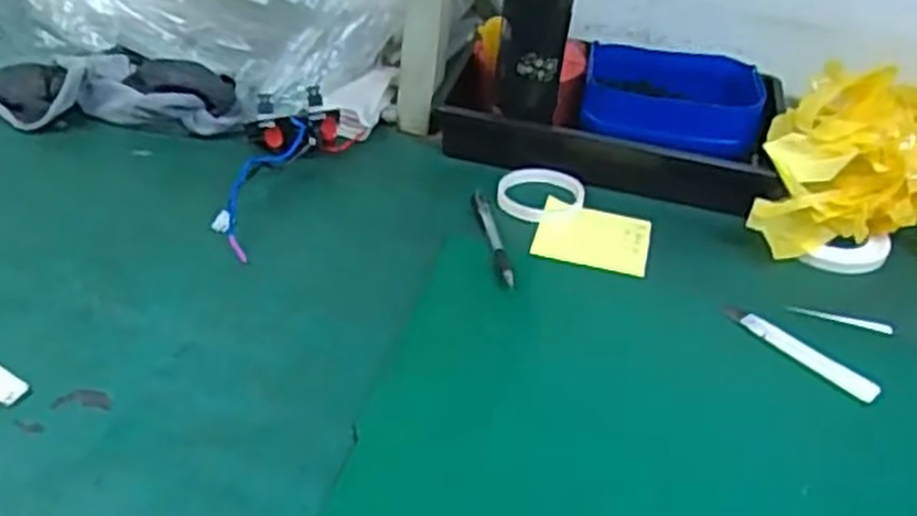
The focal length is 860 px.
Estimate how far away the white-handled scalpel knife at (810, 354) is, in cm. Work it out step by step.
Edges: (726, 310), (877, 398)
Physical size across the view ≈ 14.6 cm
Size in the image = sqrt((877 - 726)^2 + (398 - 310)^2) = 175 px
Depth = focal length * physical size / size in the image = 860 * 14.6 / 175 = 71.7 cm
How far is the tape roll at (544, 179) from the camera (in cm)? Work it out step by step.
Edges: (496, 195), (585, 195)
Physical size across the view ≈ 9.1 cm
Size in the image = 585 - 496 = 89 px
Depth = focal length * physical size / size in the image = 860 * 9.1 / 89 = 87.9 cm
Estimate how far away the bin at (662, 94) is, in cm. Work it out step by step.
Edges: (584, 85), (763, 115)
Physical size across the view ≈ 20.4 cm
Size in the image = sqrt((763 - 584)^2 + (115 - 85)^2) = 181 px
Depth = focal length * physical size / size in the image = 860 * 20.4 / 181 = 96.9 cm
